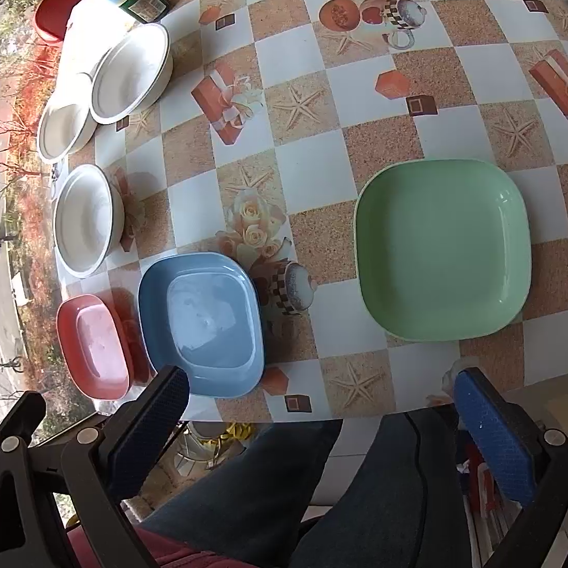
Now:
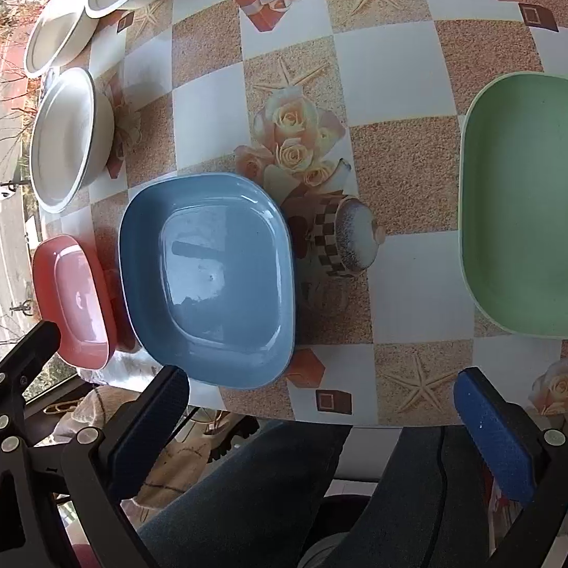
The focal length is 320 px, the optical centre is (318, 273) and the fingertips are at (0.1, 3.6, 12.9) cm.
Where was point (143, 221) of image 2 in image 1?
[155, 286]
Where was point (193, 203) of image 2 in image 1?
[189, 272]
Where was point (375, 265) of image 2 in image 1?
[313, 305]
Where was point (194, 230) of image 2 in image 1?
[191, 290]
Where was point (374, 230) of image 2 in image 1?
[310, 282]
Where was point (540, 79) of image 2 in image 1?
[414, 163]
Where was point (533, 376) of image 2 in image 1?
[441, 372]
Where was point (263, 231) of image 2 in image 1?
[238, 288]
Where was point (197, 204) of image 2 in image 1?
[192, 273]
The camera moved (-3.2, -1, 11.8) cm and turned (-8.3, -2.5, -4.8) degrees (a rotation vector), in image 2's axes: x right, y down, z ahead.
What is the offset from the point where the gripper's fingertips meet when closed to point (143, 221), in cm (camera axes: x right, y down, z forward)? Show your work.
Match in image 1: (155, 286)
Lens distortion: too large to triangulate
Depth ≈ 25.1 cm
Right of the camera ≈ -15.5 cm
Down from the camera ≈ -4.6 cm
Offset = (right, down, depth) − fingertips = (-15.5, -4.6, 25.1) − (0.1, 3.6, 12.9) = (-15.6, -8.2, 12.2) cm
Would closing now pinch that exact spot? no
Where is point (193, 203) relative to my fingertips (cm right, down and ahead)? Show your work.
Match in image 1: (189, 272)
Lens distortion: too large to triangulate
Depth ≈ 24.5 cm
Right of the camera ≈ -10.3 cm
Down from the camera ≈ -5.8 cm
Offset = (right, down, depth) − fingertips = (-10.3, -5.8, 24.5) − (0.1, 3.6, 12.9) = (-10.4, -9.4, 11.6) cm
Would closing now pinch that exact spot? no
